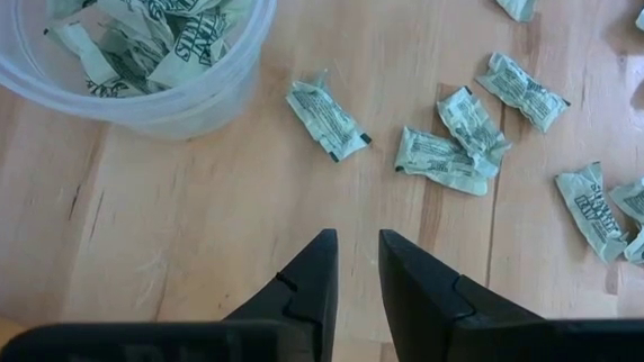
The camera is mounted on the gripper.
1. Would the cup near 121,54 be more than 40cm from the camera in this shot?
no
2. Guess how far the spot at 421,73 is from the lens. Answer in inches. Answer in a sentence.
The depth of the spot at 421,73 is 8.8in.
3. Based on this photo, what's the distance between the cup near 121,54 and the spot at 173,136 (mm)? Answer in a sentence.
Going straight from the cup near 121,54 to the spot at 173,136 covers 45mm.
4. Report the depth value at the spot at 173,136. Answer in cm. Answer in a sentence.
The camera is separated from the spot at 173,136 by 19.5cm.
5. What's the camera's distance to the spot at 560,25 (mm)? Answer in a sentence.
From where the picture was taken, the spot at 560,25 is about 239mm away.
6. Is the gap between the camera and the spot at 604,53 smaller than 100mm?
no
